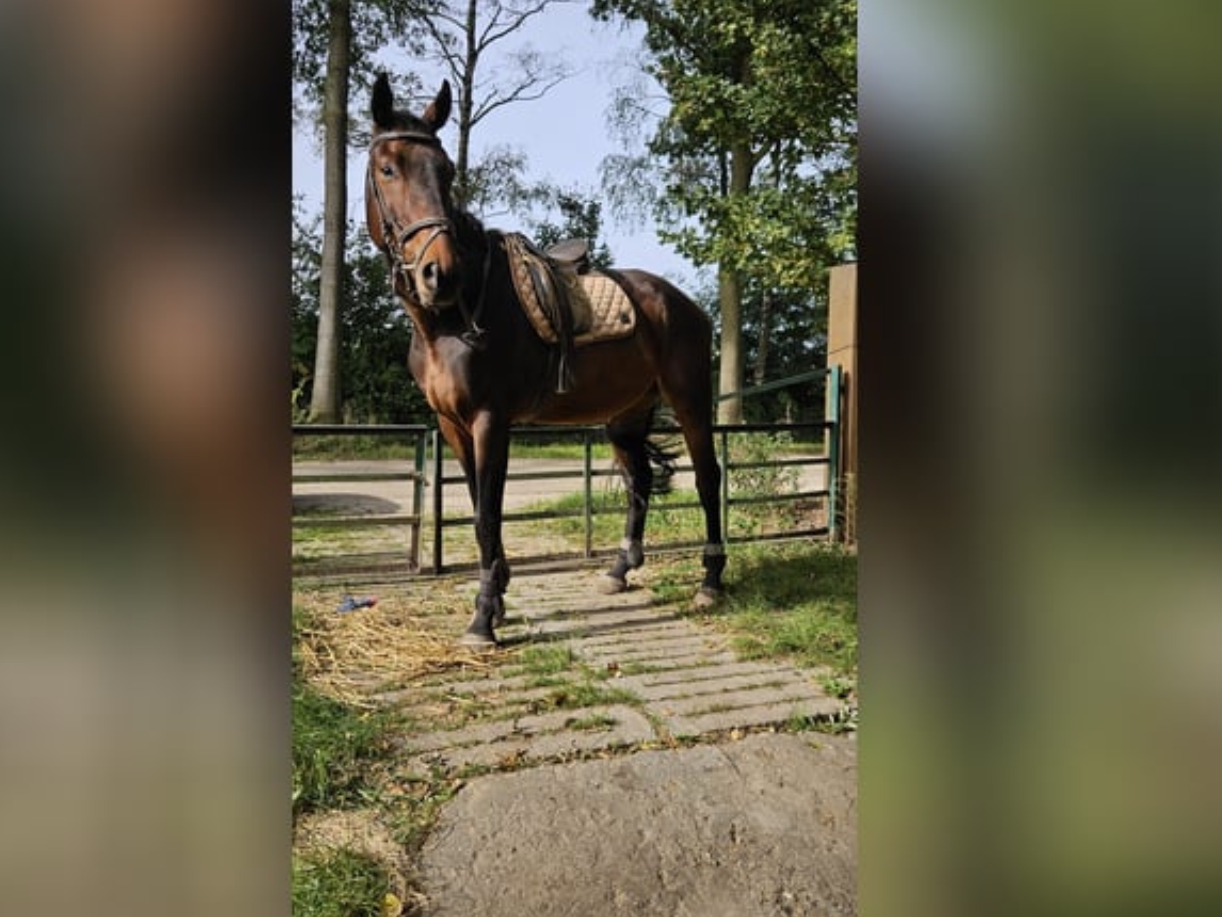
Operator: From where this photo was taken, how far away is the dark bay horse? I need it in meters. Tell me briefly.
Robot: The dark bay horse has a depth from the camera of 4.38 metres.
Operator: Please give distance of the paving stone @ <536, 736> from the dark bay horse @ <519, 365>. I need it in meters. Tell me briefly.
Robot: The estimated distance from the dark bay horse @ <519, 365> to the paving stone @ <536, 736> is 1.73 metres.
Operator: In the real world, how long is the dark bay horse? I need it in meters. Tell me briefly.
Robot: The estimate for the length of the dark bay horse is 2.59 metres.
Operator: camera to the paving stone @ <536, 736> distance pls
I need it in meters. Tell me briefly.
Robot: From the lens, the paving stone @ <536, 736> is about 3.12 metres away.
Operator: how long the paving stone @ <536, 736> in real life
I need it in meters. Tell me briefly.
Robot: Tip to tip, the paving stone @ <536, 736> measures about 0.73 metres.
